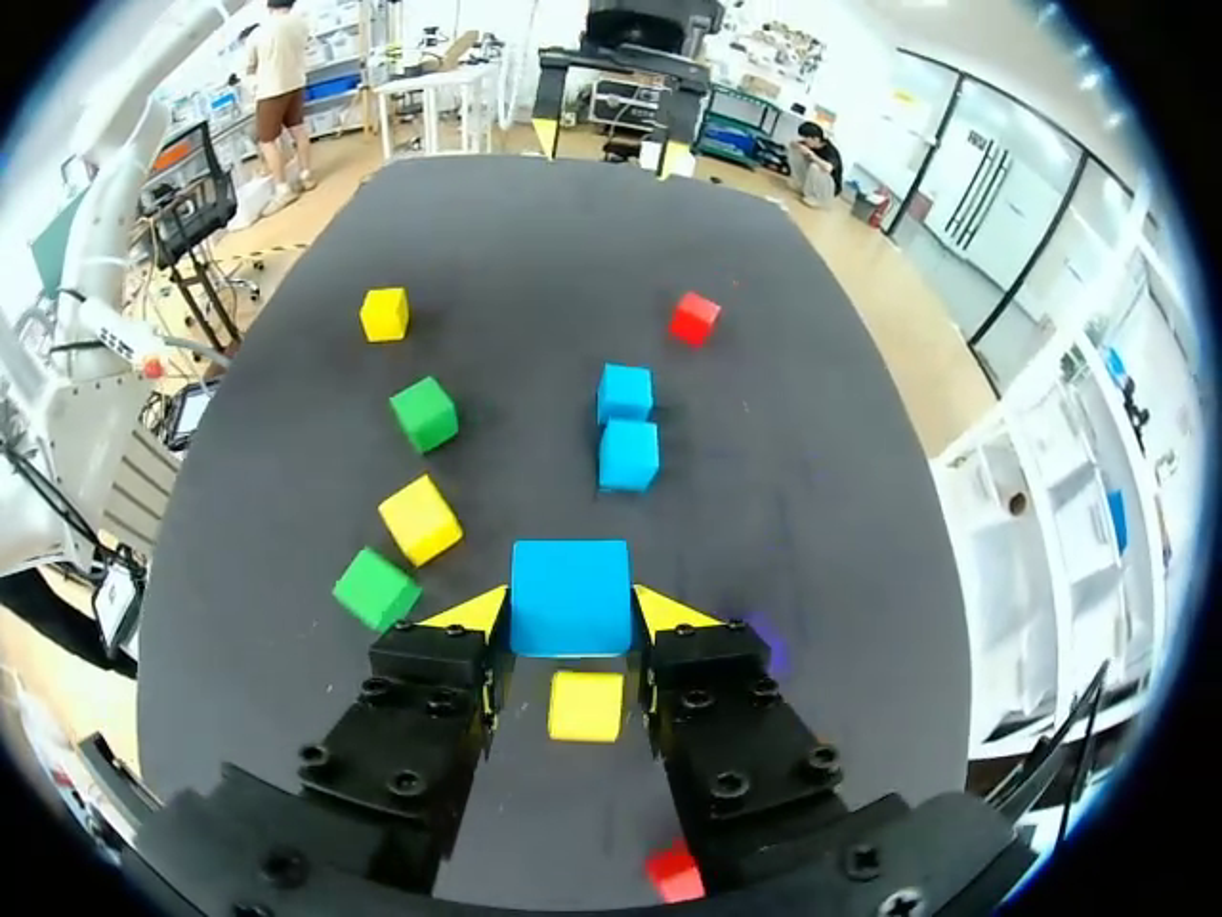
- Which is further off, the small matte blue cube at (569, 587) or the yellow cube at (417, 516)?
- The yellow cube.
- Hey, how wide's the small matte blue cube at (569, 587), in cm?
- Approx. 2.9 centimeters.
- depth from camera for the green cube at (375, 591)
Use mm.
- Approx. 166 millimeters.
